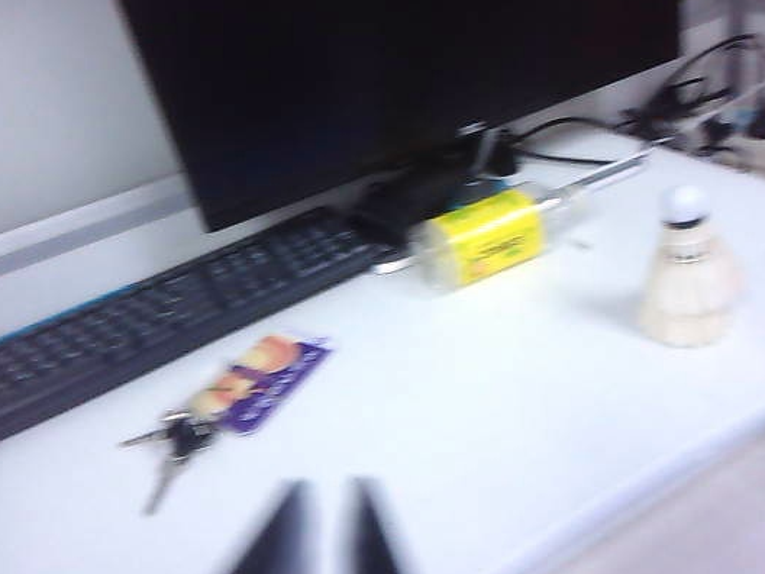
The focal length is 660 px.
Is it false that the keyboard @ (45, 368) sits right of the photo's centre?
yes
If the robot turned its wrist camera as little as possible so that the keyboard @ (45, 368) ended up dead centre, would it turn right or left?
left
